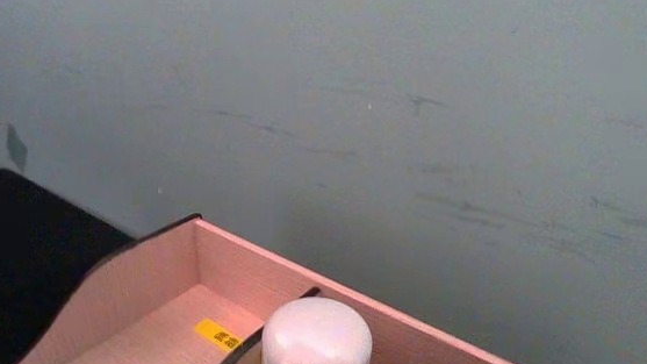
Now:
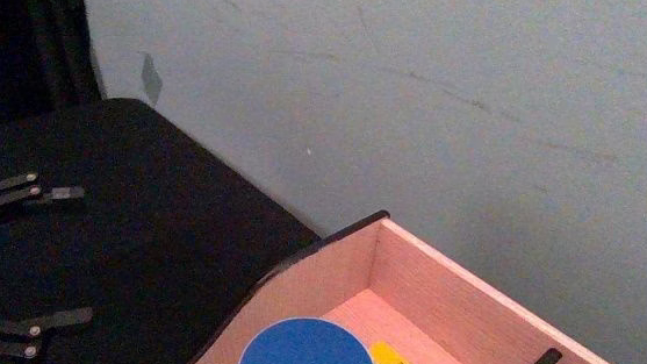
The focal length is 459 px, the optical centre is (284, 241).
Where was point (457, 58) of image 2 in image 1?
[246, 96]
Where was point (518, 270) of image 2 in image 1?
[324, 255]
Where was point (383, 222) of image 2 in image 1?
[197, 222]
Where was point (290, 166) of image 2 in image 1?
[147, 207]
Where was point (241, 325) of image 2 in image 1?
[74, 313]
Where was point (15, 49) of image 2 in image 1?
out of view
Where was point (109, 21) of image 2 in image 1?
out of view
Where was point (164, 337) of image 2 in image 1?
out of view
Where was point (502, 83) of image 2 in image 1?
[278, 110]
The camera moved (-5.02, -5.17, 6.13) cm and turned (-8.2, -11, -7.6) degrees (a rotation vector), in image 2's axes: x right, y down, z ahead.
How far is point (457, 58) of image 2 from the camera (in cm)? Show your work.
Match in image 1: (246, 96)
Lens distortion: small
Without the rotation = (246, 96) rotated by (8.2, 11, 7.6) degrees = (360, 20)
Shift in x = 360 - 457 = -97 px
Pixels from centre = 360 - 284 = 76 px
Depth = (focal length * move right - pixels from centre * move ahead) / shift = (459 * (-5.02) - 76 * 6.13) / (-97) = (-2304.18 - 465.88) / (-97) = -2770.06 / (-97) = 28.6 cm
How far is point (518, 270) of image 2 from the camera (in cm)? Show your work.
Match in image 1: (324, 255)
Lens distortion: small
Without the rotation = (324, 255) rotated by (8.2, 11, 7.6) degrees = (418, 200)
Shift in x = 418 - 518 = -100 px
Pixels from centre = 418 - 284 = 134 px
Depth = (focal length * move right - pixels from centre * move ahead) / shift = (459 * (-5.02) - 134 * 6.13) / (-100) = (-2304.18 - 821.42) / (-100) = -3125.6 / (-100) = 31.3 cm
